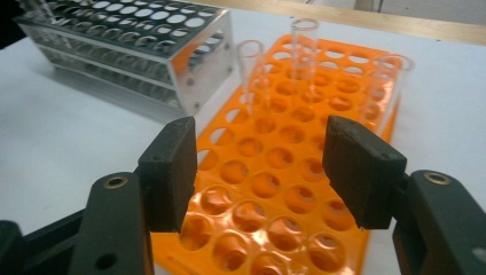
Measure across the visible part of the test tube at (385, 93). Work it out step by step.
Real size ≈ 2.7 cm
Endpoints: (367, 88), (399, 98)
Apparent size = √((399 - 367)² + (98 - 88)²) = 34 px
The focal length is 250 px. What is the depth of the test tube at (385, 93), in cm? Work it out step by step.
Distance = focal length × real size / apparent size = 250 × 2.7 / 34 = 19.9 cm
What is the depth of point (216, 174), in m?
0.16
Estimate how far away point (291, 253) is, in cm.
12.9
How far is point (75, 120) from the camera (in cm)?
27.9
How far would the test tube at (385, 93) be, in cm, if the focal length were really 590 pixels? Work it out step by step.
Distance = focal length × real size / apparent size = 590 × 2.7 / 34 = 46.9 cm
